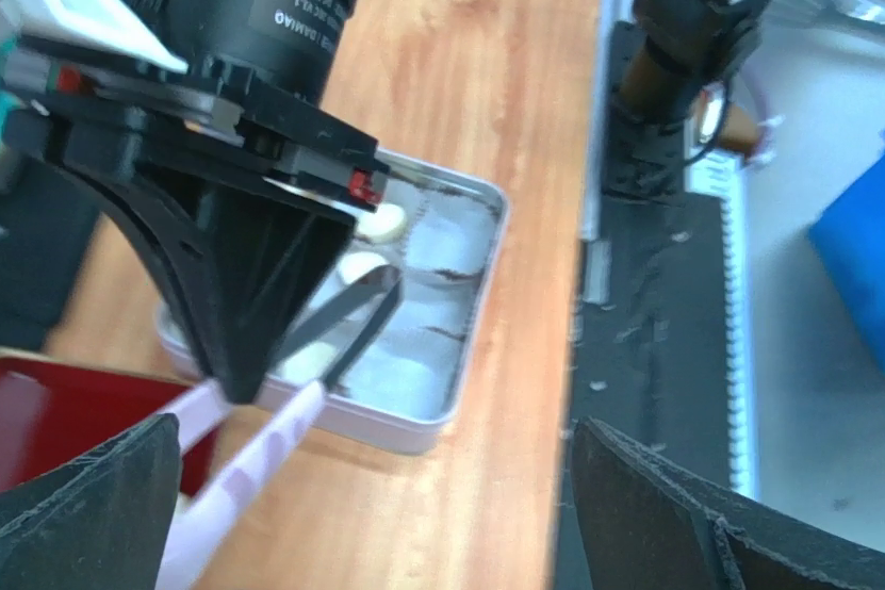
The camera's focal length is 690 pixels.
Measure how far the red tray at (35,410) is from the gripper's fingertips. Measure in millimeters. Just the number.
344
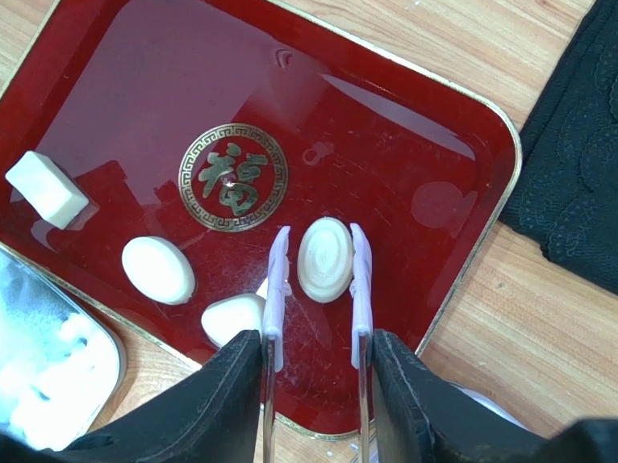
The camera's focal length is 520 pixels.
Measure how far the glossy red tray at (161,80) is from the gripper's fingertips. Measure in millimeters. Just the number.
188
